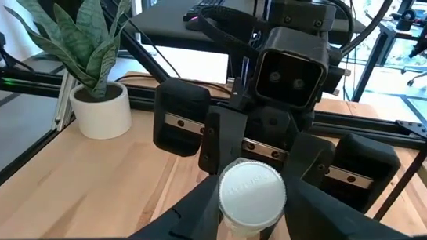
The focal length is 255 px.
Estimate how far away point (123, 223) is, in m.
0.33
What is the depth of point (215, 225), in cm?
9.0
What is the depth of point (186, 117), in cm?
20.3
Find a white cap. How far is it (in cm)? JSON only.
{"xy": [251, 194], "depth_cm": 9.6}
